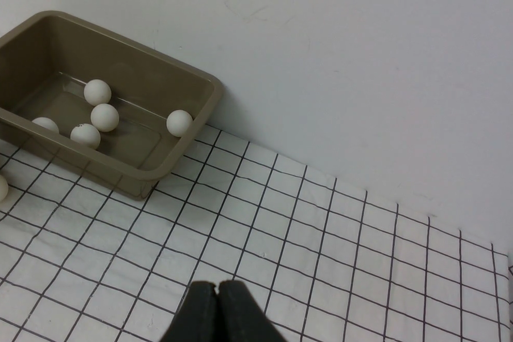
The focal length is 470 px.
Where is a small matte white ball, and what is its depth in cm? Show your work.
Location: (105, 118)
Edge pixels: (90, 117), (119, 117)
Span in pixels = 119 − 90 = 29 px
Real span ≈ 4.0 cm
Depth = focal length × real span / span in pixels = 470 × 4.0 / 29 = 64.8 cm
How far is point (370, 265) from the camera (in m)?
0.62
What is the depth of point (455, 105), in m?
0.56
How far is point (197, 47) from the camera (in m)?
0.65
